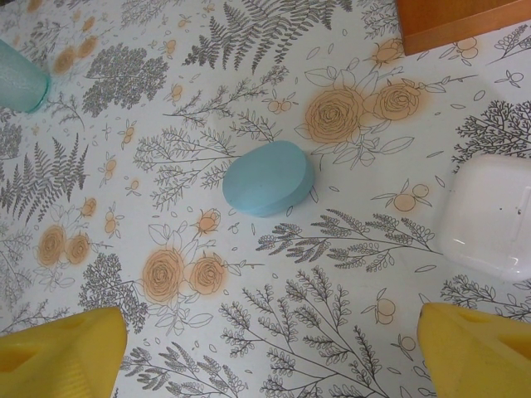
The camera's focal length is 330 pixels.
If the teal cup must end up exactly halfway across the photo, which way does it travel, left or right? right
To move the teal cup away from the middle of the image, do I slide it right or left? left
